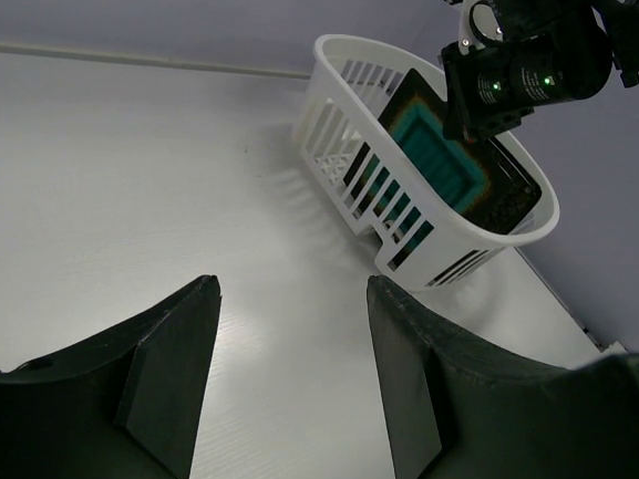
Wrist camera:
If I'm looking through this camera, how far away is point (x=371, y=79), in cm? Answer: It's about 73.8 cm away.
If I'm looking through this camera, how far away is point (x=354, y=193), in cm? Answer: It's about 60.5 cm away.
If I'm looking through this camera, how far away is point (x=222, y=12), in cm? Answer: It's about 69.0 cm away.
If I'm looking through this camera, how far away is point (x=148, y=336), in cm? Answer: It's about 8.9 cm away.
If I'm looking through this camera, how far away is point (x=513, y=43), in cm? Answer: It's about 36.6 cm away.
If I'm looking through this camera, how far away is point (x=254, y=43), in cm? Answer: It's about 76.9 cm away.
